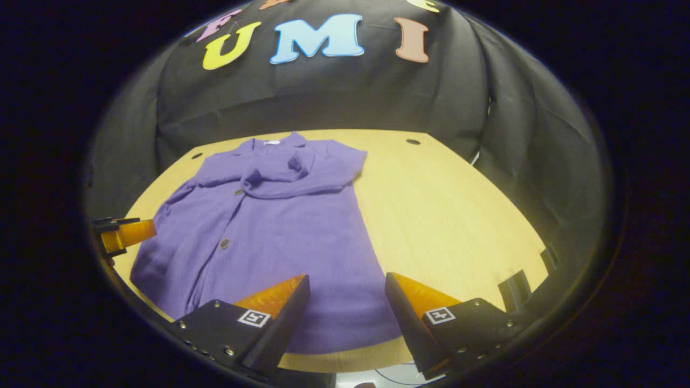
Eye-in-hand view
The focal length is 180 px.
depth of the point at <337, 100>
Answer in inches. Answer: 21.1
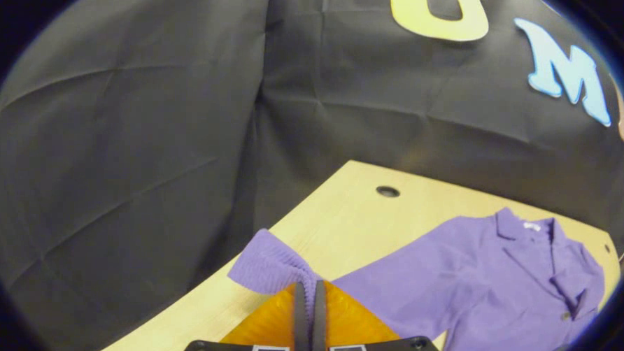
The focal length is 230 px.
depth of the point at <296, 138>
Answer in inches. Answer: 34.7
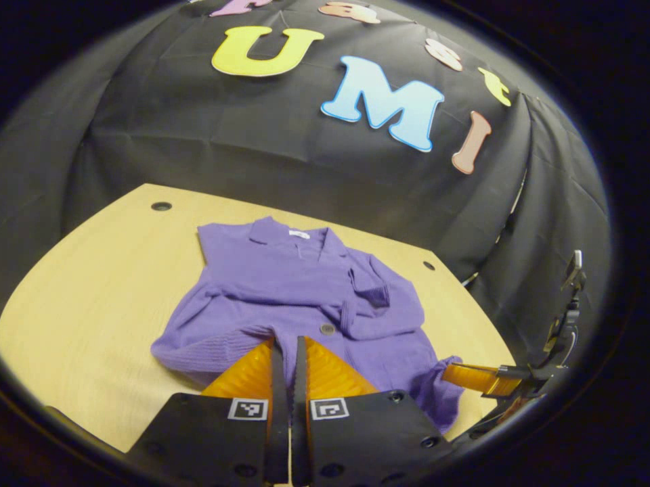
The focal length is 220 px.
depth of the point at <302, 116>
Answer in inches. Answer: 22.7
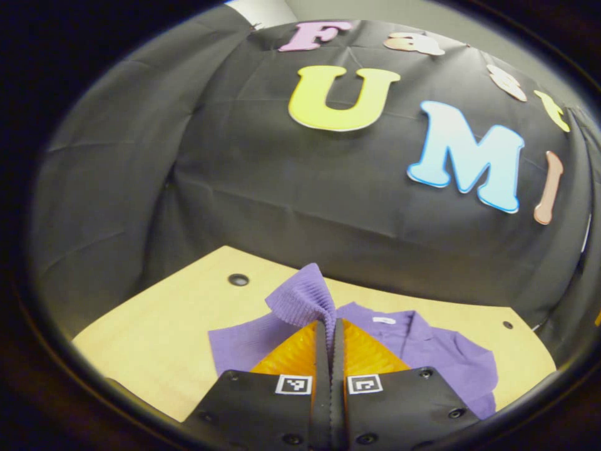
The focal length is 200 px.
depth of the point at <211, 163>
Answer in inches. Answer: 28.6
